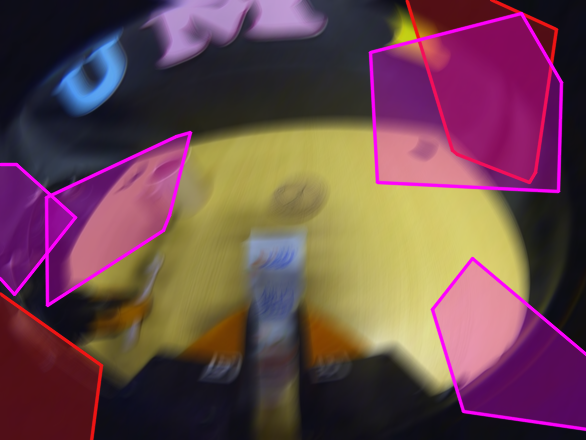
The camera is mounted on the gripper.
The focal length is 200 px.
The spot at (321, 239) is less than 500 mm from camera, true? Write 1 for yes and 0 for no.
1

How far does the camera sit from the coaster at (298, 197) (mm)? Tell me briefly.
It's roughly 326 mm from the lens.

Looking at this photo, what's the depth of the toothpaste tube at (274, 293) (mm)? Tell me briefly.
I'd estimate 127 mm.

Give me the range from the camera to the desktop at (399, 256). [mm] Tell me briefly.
It's about 235 mm away.

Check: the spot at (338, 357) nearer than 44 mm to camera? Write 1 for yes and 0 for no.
0

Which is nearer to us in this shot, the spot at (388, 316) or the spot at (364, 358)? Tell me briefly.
That's the spot at (364, 358).

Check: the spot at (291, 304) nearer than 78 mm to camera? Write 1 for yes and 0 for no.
0

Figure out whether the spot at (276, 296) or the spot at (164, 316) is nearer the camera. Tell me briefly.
Going with the spot at (276, 296).

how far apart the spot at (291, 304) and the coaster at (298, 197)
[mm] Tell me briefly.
I'd say 229 mm.

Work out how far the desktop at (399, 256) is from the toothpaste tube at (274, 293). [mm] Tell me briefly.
Looks like 191 mm.

